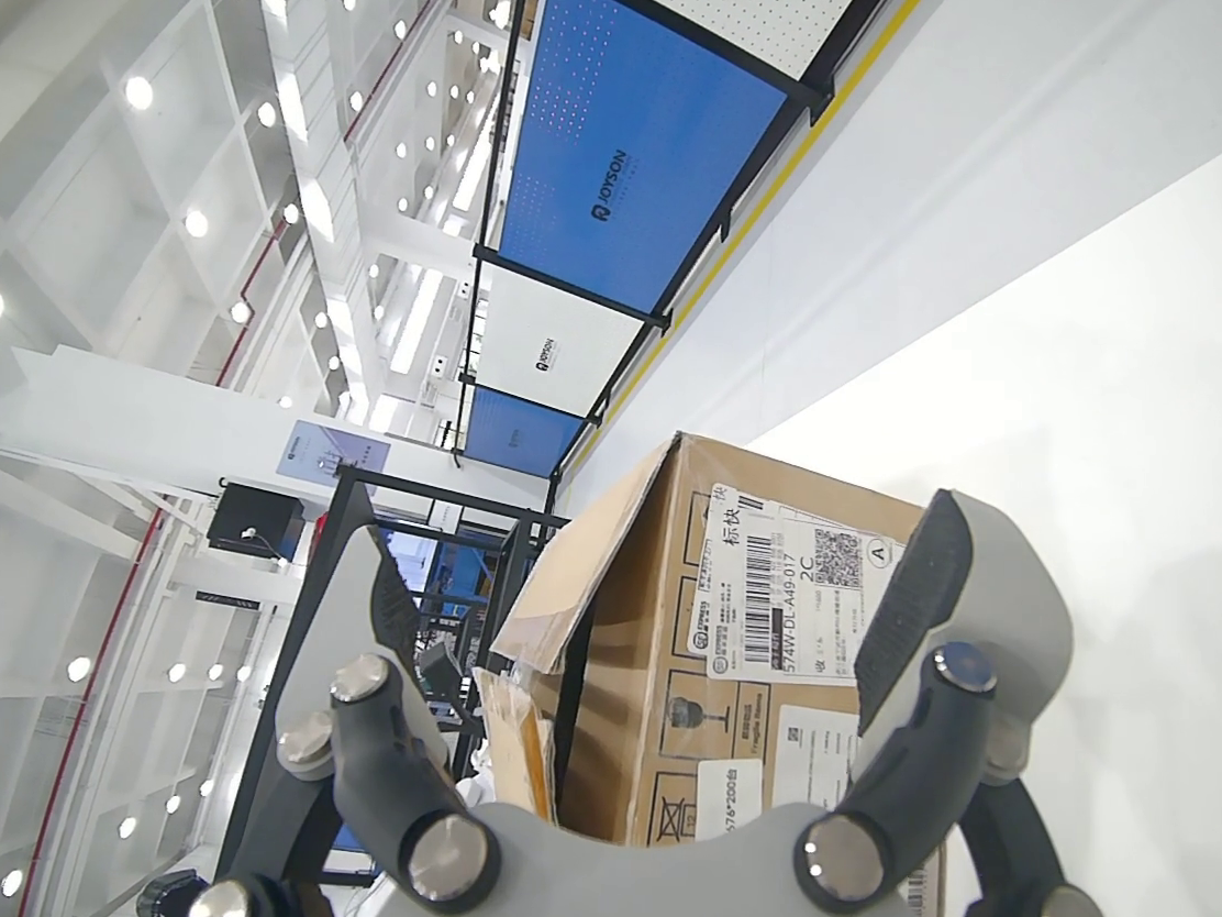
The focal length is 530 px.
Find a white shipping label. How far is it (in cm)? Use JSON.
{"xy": [793, 595], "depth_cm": 24.0}
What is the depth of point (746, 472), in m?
0.244
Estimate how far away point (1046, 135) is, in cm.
96.7
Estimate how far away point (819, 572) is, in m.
0.248
